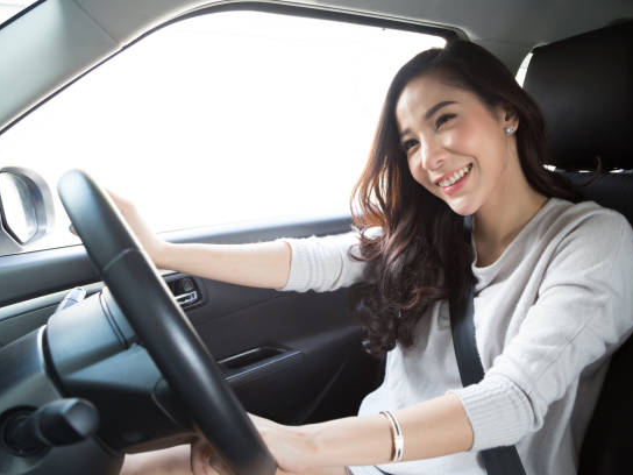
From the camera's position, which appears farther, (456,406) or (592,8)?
(592,8)

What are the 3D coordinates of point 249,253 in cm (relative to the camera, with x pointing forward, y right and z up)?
(123, -17, -4)

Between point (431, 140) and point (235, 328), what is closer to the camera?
point (431, 140)

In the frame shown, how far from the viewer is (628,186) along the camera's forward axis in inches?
43.8

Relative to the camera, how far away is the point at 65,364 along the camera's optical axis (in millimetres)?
778

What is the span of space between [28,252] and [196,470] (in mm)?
800

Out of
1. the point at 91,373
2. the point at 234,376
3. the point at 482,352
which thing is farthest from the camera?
the point at 234,376

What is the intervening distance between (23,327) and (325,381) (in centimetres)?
88

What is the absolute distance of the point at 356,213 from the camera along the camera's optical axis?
1613 mm

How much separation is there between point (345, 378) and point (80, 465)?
977 millimetres

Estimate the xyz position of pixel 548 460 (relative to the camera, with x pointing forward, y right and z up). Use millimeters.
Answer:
(965, 462, -443)

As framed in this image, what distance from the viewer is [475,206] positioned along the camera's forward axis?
1096 mm

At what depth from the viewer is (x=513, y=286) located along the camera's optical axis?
1013 mm

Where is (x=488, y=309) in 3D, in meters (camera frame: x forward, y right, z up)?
(1.05, 0.37, -0.16)

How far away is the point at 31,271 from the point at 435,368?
1.04m

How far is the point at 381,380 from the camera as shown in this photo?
1575 millimetres

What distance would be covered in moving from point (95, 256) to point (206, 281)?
869 millimetres

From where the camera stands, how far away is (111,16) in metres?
1.06

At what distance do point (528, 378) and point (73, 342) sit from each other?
0.75 metres

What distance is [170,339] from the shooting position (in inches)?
22.8

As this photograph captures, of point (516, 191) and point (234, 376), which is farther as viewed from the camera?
point (234, 376)

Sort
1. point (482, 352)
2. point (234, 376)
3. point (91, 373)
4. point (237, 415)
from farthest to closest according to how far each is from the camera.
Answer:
point (234, 376)
point (482, 352)
point (91, 373)
point (237, 415)

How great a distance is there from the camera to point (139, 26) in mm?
1103
